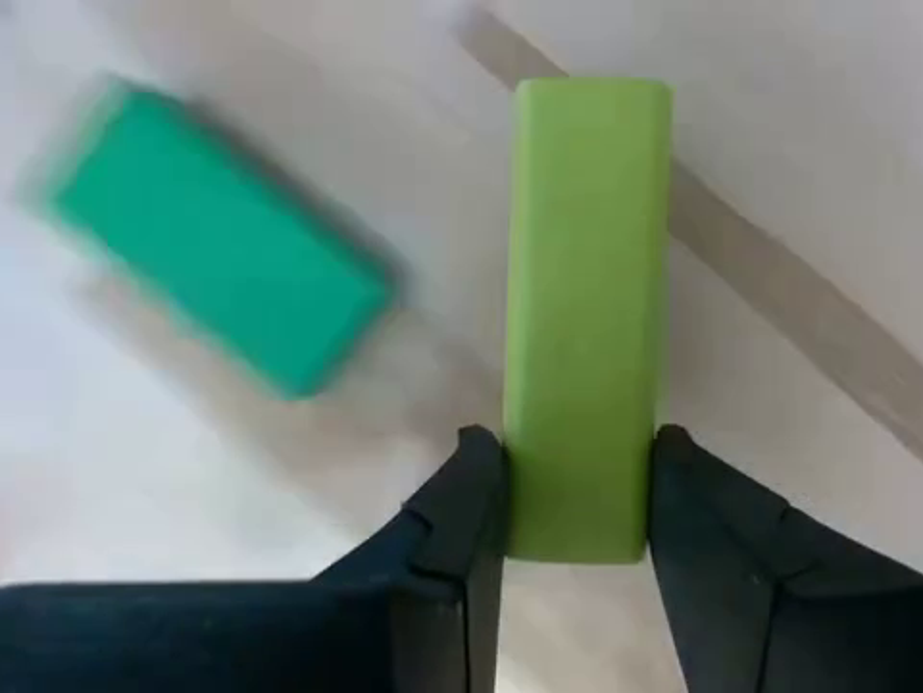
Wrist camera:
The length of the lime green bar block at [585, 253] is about 74 millimeters.
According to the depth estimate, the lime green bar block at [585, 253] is 94 millimeters from the camera.
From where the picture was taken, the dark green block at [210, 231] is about 111 millimeters away.
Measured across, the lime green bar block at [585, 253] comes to 24 millimeters.
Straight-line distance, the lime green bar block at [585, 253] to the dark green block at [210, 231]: 67 millimeters.
